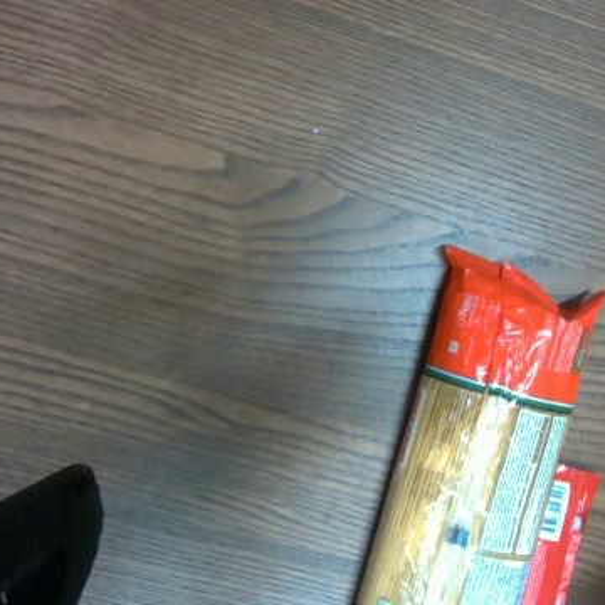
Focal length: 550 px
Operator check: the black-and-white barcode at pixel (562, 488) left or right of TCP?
right

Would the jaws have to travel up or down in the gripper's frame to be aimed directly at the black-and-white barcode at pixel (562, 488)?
down

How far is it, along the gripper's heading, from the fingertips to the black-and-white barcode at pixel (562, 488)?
about 15.7 centimetres

